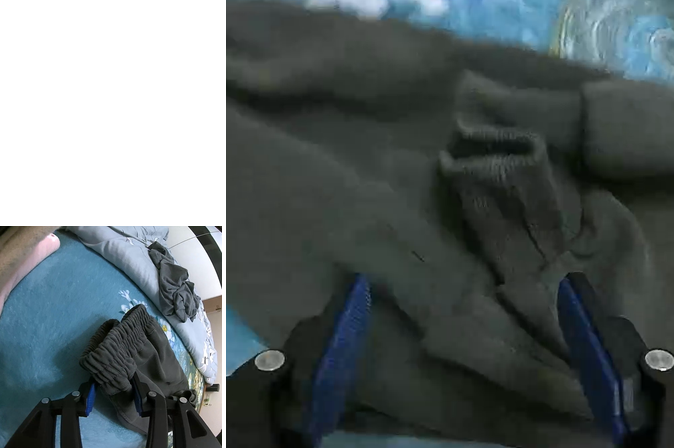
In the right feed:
Input: Is the ribbed cuff seen at (503, 177) less than 10 centimeters from the camera?
Output: No
Input: Going by depth from the camera, is the dark grey trousers seen at (301, 144) the nearer one relative to pixel (651, 90)?
Output: No
Input: From the ribbed cuff seen at (503, 177), how far is the dark grey trousers seen at (301, 144)?
Output: It comes to 10.3 centimeters.
